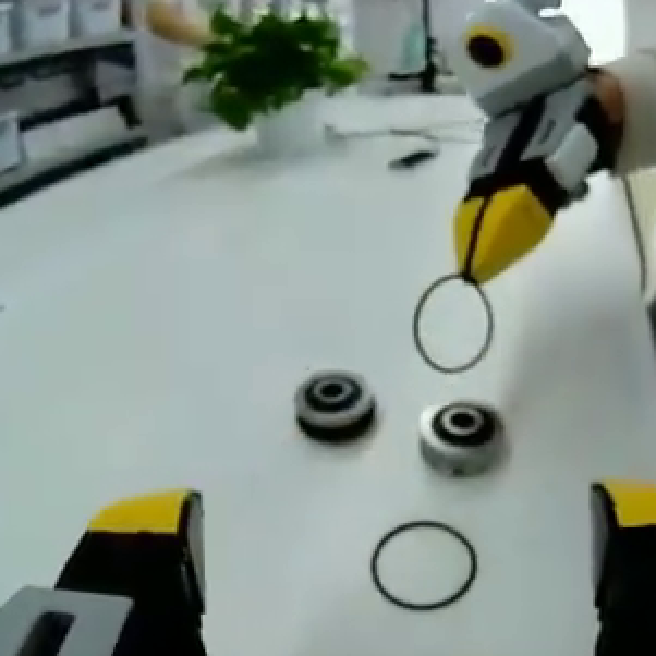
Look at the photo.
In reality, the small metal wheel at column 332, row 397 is 4.1 cm wide.
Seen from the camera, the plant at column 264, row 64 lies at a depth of 75.2 cm.
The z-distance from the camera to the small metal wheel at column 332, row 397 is 23.3 cm.
